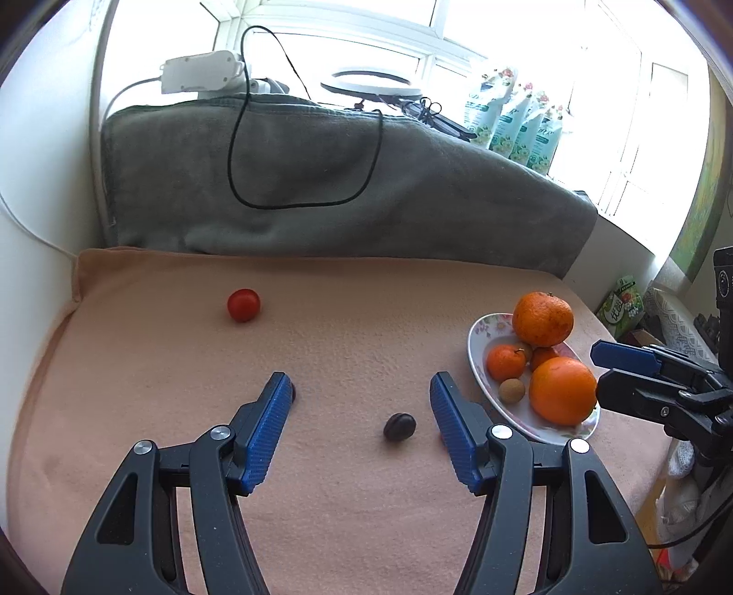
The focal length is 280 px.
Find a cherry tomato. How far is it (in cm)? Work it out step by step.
Pixel: (243, 304)
Opposite edges: (236, 290), (251, 319)
Size in the image = √((251 - 236)² + (319 - 290)²) = 33 px
Real size ≈ 3.0 cm
Depth = focal length · real size / size in the image = 280 · 3.0 / 33 = 25.5 cm
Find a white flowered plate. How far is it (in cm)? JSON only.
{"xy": [489, 331], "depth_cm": 28.9}
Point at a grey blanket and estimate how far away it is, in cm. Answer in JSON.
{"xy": [439, 197], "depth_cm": 32.1}
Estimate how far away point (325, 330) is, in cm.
27.1
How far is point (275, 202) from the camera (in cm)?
28.8
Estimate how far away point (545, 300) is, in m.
0.25
